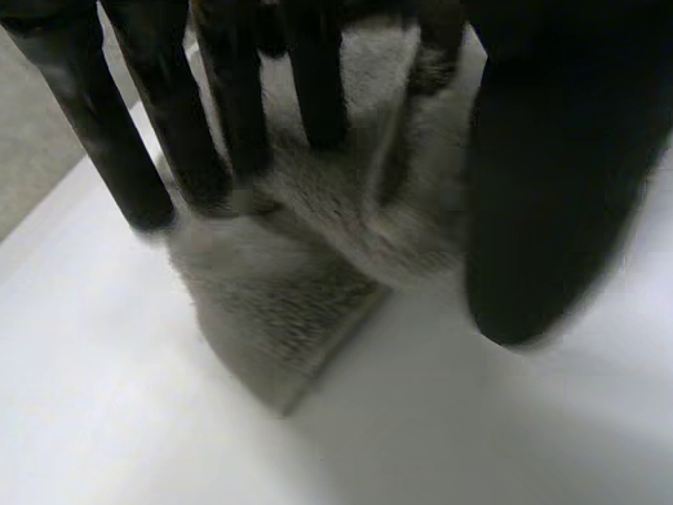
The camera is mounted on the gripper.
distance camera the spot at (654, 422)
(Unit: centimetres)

It's roughly 15.8 cm from the lens.

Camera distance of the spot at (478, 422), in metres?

Around 0.174 m.

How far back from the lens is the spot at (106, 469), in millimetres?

It's 214 mm away.

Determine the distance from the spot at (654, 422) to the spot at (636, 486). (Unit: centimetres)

Estimated: 2.2 cm.

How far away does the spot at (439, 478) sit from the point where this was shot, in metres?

About 0.165 m from the camera.

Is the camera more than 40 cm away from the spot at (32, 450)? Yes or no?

No

